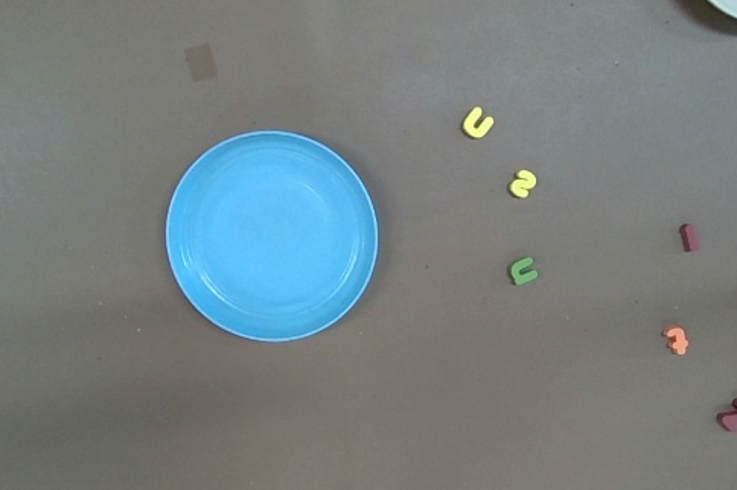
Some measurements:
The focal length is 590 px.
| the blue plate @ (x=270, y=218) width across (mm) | 197 |
